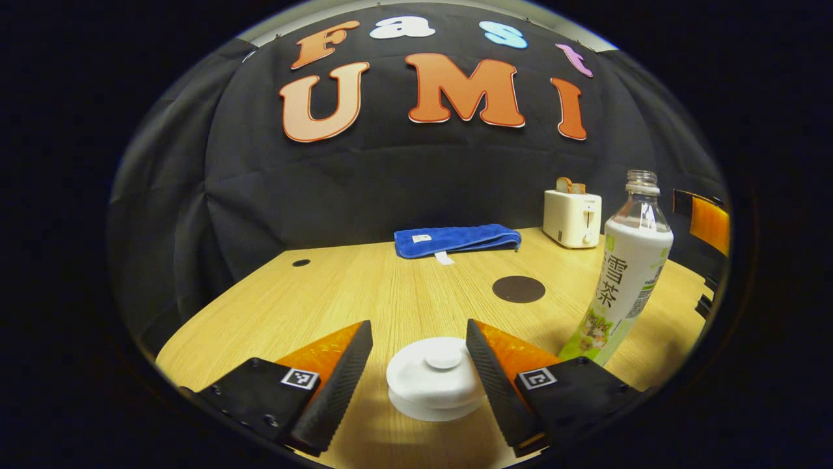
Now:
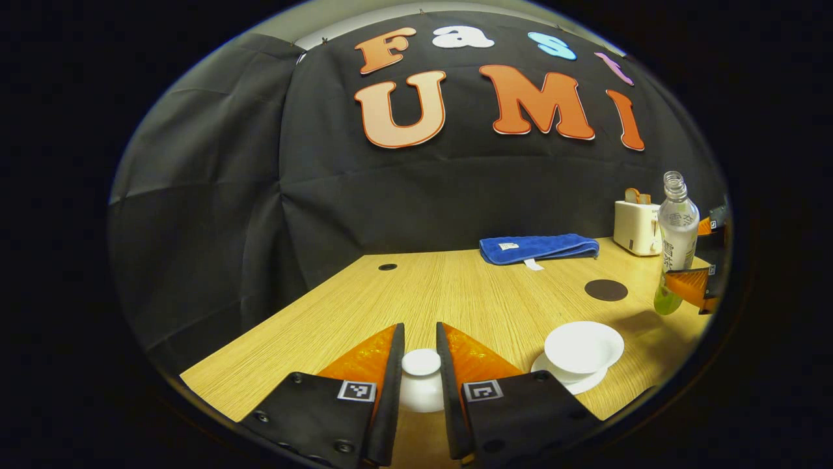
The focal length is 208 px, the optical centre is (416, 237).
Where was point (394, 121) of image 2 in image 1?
[311, 114]
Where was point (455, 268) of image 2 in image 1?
[363, 263]
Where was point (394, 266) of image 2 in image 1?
[307, 261]
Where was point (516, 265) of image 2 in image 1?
[426, 259]
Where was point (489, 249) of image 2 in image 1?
[401, 242]
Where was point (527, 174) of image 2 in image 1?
[443, 164]
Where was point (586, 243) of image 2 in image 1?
[505, 234]
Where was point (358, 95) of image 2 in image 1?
[282, 90]
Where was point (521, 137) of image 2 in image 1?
[439, 125]
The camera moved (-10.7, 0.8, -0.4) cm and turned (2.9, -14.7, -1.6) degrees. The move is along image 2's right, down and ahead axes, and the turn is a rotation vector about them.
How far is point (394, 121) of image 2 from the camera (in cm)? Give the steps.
Same point in image 1: (311, 114)
Lens distortion: too large to triangulate
Depth ≈ 55.4 cm
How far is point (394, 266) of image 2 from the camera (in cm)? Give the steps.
Same point in image 1: (307, 261)
Lens distortion: too large to triangulate
Depth ≈ 59.3 cm
